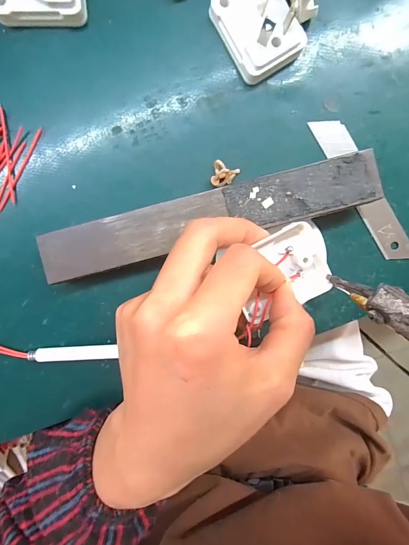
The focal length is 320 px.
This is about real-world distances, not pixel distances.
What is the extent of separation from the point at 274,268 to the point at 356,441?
284 mm

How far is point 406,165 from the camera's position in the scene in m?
0.19

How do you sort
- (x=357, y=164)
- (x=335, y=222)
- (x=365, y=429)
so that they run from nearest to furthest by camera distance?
(x=357, y=164) → (x=335, y=222) → (x=365, y=429)

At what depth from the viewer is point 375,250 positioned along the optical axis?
199 millimetres

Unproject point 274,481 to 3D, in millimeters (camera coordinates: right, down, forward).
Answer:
(67, 199, 304)

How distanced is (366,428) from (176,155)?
0.34 metres

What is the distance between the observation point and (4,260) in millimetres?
191

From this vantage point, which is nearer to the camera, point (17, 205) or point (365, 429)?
point (17, 205)

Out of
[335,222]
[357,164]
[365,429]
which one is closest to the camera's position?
[357,164]

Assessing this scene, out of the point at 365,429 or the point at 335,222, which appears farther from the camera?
the point at 365,429

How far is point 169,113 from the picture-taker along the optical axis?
0.608 feet

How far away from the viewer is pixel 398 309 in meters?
0.11

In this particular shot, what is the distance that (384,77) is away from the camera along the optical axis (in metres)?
0.19

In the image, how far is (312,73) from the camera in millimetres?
186

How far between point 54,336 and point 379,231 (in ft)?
0.69

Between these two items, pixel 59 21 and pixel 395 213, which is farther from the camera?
pixel 395 213

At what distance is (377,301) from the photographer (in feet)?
0.38

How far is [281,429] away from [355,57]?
316mm

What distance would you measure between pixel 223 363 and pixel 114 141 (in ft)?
0.47

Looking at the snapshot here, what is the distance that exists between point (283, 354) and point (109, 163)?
142 millimetres

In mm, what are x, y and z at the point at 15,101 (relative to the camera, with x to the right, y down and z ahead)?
(-108, -97, 182)

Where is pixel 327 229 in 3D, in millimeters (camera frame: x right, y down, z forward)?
(76, -27, 195)

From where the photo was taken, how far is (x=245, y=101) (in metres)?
0.18
